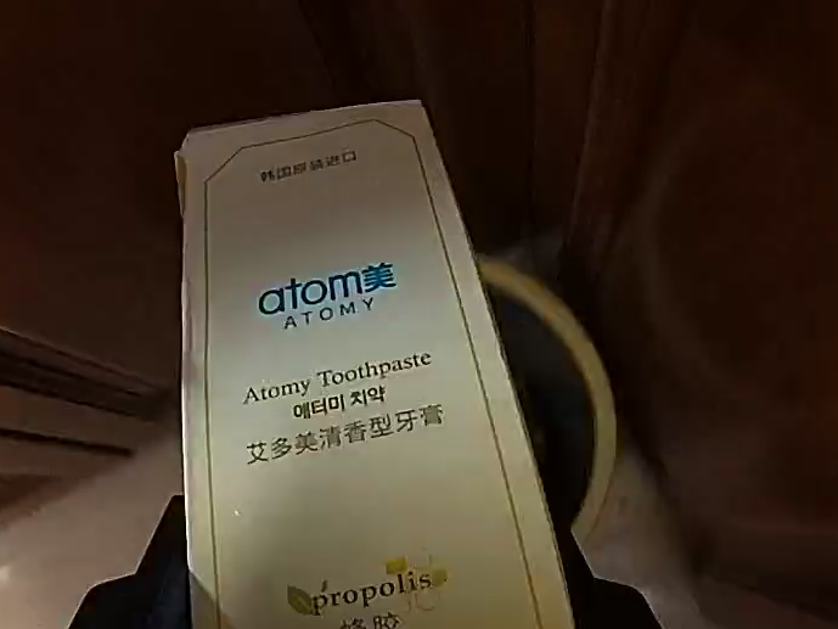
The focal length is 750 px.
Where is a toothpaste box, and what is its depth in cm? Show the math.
Pixel: (355, 427)
Endpoints: (184, 451), (518, 402)
Apparent span = √((518 - 184)² + (451 - 402)²) = 338 px
Actual span ≈ 4.8 cm
Depth = focal length × actual span / apparent span = 750 × 4.8 / 338 = 10.7 cm
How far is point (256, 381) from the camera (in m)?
0.110
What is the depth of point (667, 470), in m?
0.601
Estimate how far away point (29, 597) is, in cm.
73.1
